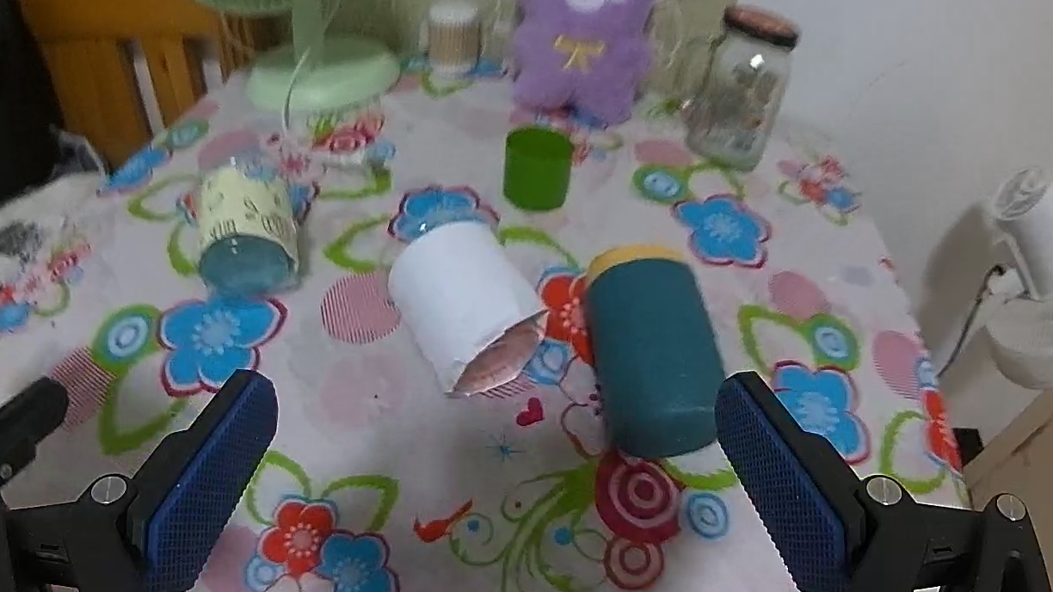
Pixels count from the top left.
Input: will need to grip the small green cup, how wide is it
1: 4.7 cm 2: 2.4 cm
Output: 1
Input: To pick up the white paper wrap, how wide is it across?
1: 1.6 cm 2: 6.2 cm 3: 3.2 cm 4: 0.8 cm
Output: 2
